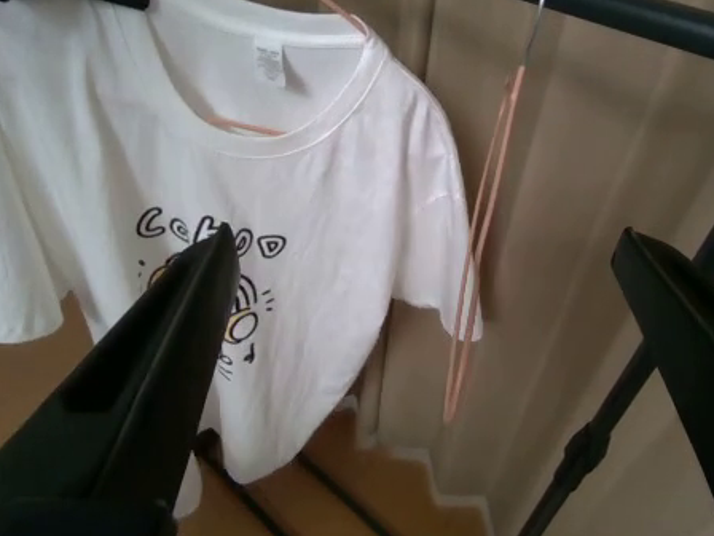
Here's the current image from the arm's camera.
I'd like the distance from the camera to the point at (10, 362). Approx. 1.42 metres.
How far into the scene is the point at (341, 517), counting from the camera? Approx. 1.21 metres.
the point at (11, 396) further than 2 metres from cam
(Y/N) N.
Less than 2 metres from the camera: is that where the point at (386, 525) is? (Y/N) Y.
